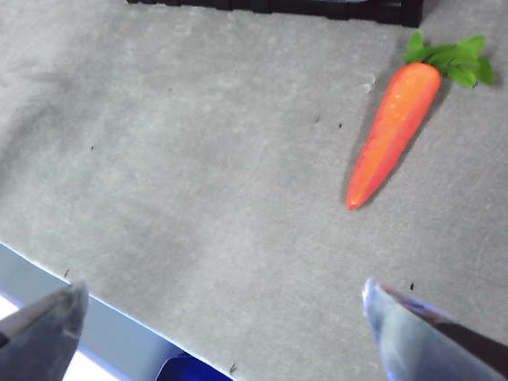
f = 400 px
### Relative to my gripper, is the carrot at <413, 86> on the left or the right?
right

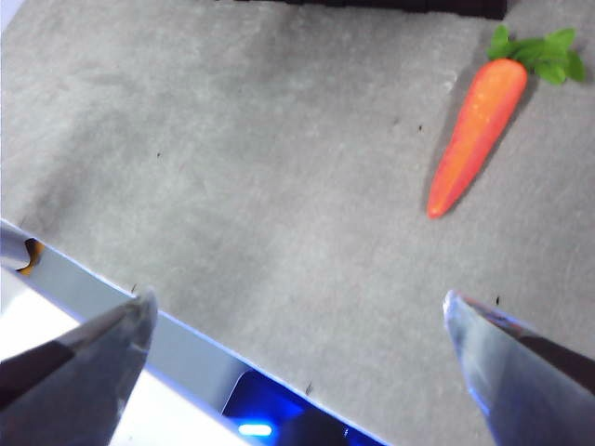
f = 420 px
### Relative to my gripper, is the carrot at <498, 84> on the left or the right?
right

